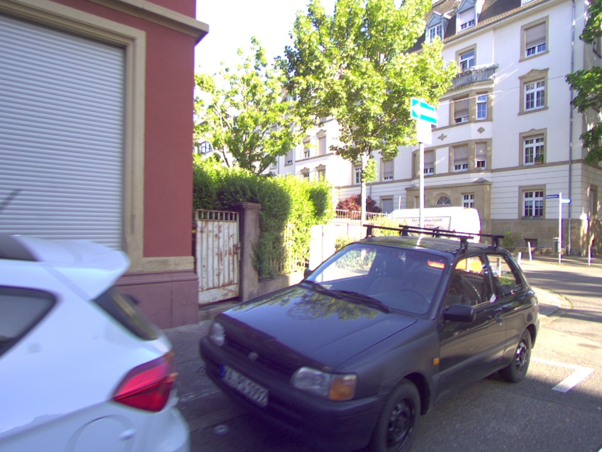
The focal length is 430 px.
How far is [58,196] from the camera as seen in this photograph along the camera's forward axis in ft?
15.8

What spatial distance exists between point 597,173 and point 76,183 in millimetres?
28381

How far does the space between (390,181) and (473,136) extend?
8.28 metres

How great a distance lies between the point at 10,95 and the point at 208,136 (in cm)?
1854

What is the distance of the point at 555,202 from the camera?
82.2 feet

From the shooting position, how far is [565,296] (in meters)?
10.0

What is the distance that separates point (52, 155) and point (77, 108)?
0.63 m

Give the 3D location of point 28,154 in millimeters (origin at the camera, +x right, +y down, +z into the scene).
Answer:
(-3059, -769, 4608)

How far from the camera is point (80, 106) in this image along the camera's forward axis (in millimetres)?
4967

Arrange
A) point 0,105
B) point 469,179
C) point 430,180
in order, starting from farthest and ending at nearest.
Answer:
point 430,180
point 469,179
point 0,105

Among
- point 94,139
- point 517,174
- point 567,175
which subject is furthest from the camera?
point 517,174

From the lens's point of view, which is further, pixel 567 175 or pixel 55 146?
pixel 567 175

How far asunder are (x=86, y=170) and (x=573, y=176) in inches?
1025

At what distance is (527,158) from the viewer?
87.0 feet

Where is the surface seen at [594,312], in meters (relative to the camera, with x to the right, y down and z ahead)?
(5.37, 1.54, 8.11)

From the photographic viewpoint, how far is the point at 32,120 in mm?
4610

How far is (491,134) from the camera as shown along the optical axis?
28.1 metres

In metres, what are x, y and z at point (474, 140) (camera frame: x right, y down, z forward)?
(11.29, -5.37, 28.48)

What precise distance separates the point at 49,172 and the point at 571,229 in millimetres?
26402

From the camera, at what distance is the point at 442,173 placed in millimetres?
31240

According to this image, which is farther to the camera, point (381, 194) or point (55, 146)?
point (381, 194)

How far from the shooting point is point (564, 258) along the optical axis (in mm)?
19638
